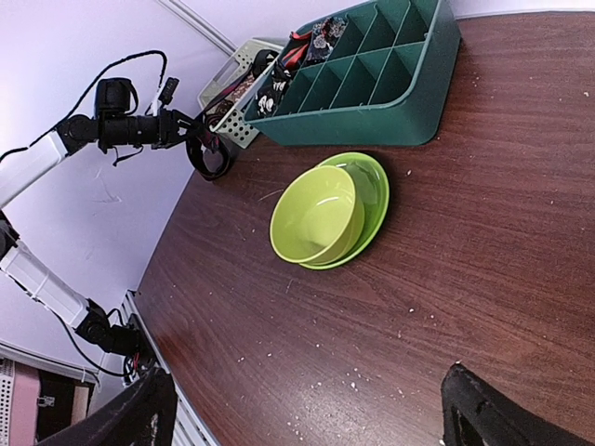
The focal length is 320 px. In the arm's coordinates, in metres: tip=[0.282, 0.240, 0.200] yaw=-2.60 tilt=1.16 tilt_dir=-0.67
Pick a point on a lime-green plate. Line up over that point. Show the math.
Lime-green plate: pixel (374, 190)
Going straight down, the gripper lands at: (453, 390)
Error right in the image ≈ -0.037 m
Error up in the image ≈ 0.216 m
Image right, in the arm's axes = (cos(yaw), sin(yaw)) = (cos(-2.60), sin(-2.60)) = (-0.857, -0.516)
Image up, in the arm's axes = (-sin(yaw), cos(yaw)) = (0.516, -0.857)
Move = error right × image right + error up × image up = -0.037 × (-0.857, -0.516) + 0.216 × (0.516, -0.857) = (0.143, -0.166) m
Target = tip + move = (0.282, 0.240) + (0.143, -0.166) = (0.425, 0.074) m
Length of the move = √(0.143² + (-0.166)²) = 0.219 m
Lined up before moving (within 0.02 m)? 0.219 ≥ 0.02, so no
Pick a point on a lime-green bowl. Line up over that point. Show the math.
Lime-green bowl: pixel (314, 216)
Going straight down, the gripper lands at: (453, 390)
Error right in the image ≈ -0.116 m
Error up in the image ≈ 0.216 m
Image right, in the arm's axes = (cos(yaw), sin(yaw)) = (cos(-2.60), sin(-2.60)) = (-0.857, -0.516)
Image up, in the arm's axes = (-sin(yaw), cos(yaw)) = (0.516, -0.857)
Move = error right × image right + error up × image up = -0.116 × (-0.857, -0.516) + 0.216 × (0.516, -0.857) = (0.211, -0.125) m
Target = tip + move = (0.282, 0.240) + (0.211, -0.125) = (0.493, 0.115) m
Length of the move = √(0.211² + (-0.125)²) = 0.245 m
Lined up before moving (within 0.02 m)? 0.245 ≥ 0.02, so no
